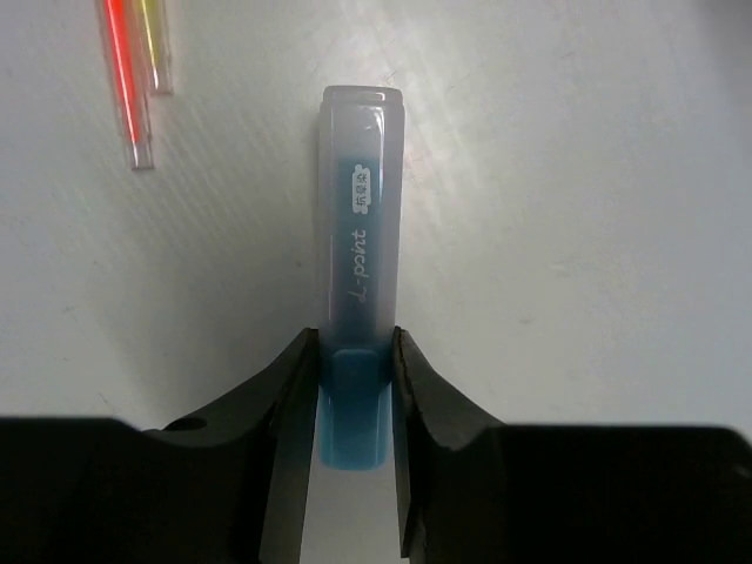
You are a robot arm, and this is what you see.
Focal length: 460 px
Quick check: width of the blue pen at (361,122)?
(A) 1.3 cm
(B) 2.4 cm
(B) 2.4 cm
